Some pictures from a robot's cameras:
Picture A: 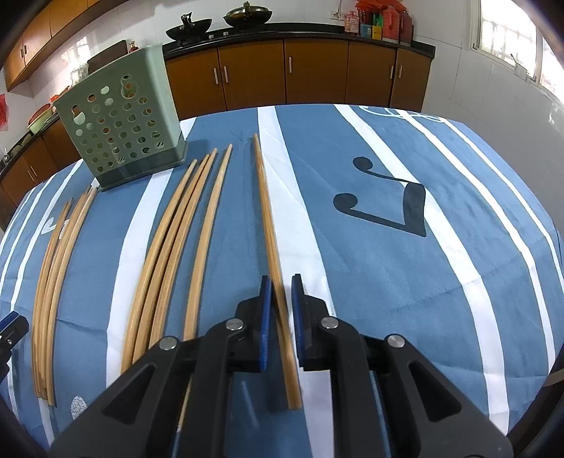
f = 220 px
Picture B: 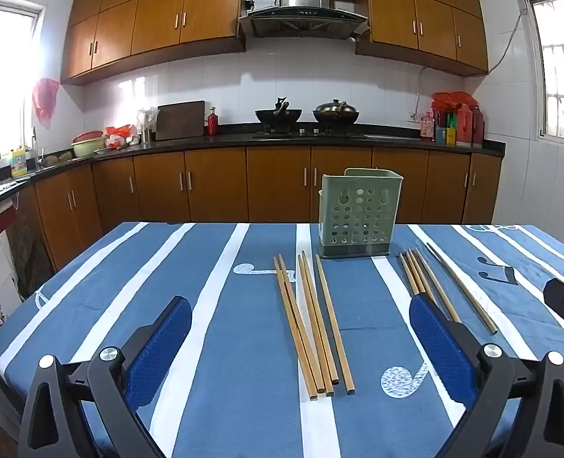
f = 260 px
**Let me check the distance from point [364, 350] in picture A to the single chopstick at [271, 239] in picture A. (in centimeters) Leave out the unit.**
10.1

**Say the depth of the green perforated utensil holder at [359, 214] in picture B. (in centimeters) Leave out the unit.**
41.0

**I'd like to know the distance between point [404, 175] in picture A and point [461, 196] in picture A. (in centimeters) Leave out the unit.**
7.8

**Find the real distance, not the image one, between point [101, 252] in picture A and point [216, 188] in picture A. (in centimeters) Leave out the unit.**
12.9

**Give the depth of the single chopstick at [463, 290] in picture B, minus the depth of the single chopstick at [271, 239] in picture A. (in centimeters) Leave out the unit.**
16.9

